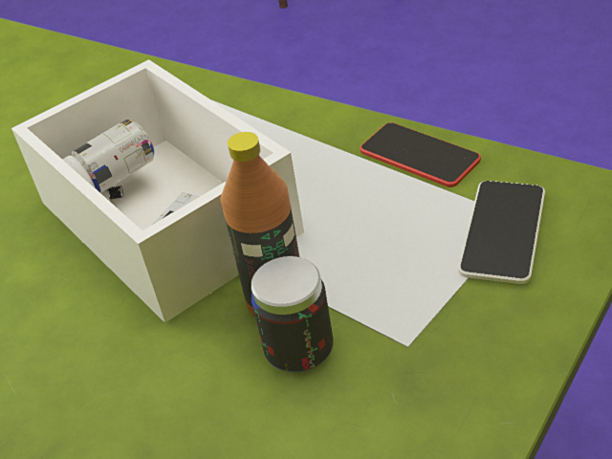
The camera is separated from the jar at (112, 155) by 1.085 meters.
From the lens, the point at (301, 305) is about 0.846 meters away.
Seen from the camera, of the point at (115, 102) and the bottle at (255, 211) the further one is the point at (115, 102).
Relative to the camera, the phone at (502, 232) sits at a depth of 1.007 meters.
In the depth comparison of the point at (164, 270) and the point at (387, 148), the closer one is the point at (164, 270).
